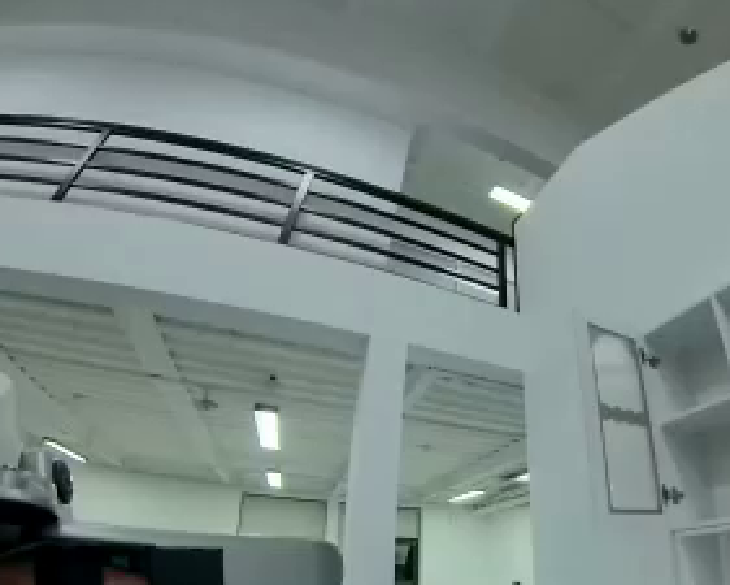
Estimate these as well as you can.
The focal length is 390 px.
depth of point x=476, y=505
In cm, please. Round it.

about 604 cm

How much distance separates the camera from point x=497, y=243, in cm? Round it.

about 315 cm

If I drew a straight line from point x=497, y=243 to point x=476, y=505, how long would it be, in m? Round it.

about 5.11 m

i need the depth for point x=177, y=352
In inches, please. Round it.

about 125 in

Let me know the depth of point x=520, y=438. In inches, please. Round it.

about 153 in

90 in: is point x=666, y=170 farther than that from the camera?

no

